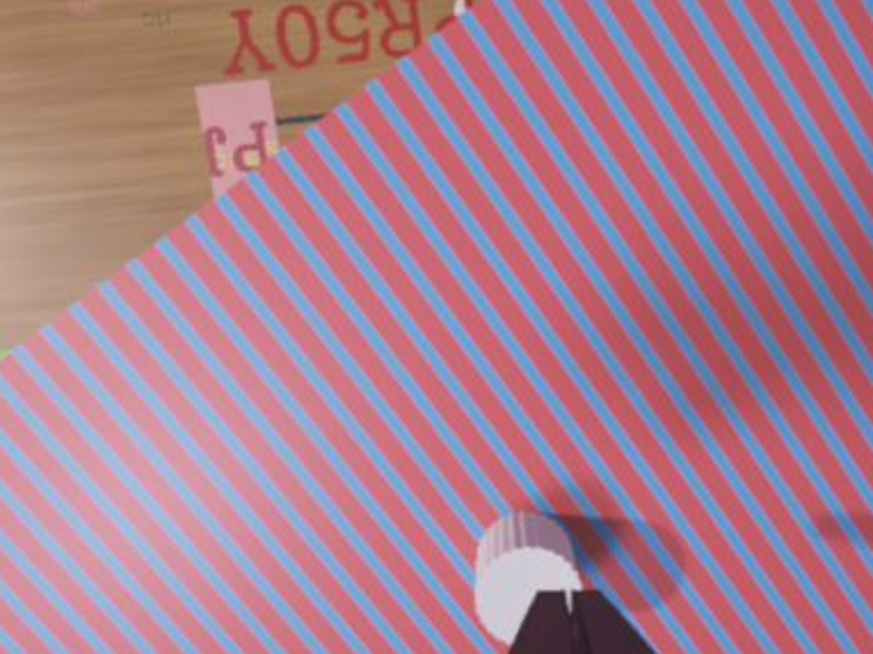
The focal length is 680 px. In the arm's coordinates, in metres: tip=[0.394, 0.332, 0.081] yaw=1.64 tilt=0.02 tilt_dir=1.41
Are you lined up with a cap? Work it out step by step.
Cap: at (519, 568)
Going straight down, the gripper lands at: (546, 501)
Offset right in the picture ≈ -0.008 m
Offset up in the picture ≈ -0.007 m
Picture right, in the arm's axes = (cos(yaw), sin(yaw)) = (cos(1.64), sin(1.64)) = (-0.069, 0.998)
Picture up, in the arm's axes = (-sin(yaw), cos(yaw)) = (-0.998, -0.069)
Move = offset right × picture right + offset up × picture up = -0.008 × (-0.069, 0.998) + (-0.007) × (-0.998, -0.069) = (0.008, -0.008) m
New position = tip + move = (0.394, 0.332) + (0.008, -0.008) = (0.402, 0.324) m
Length of the move = √(0.008² + (-0.008)²) = 0.011 m
Lined up (within 0.02 m)? 0.011 < 0.02, so yes
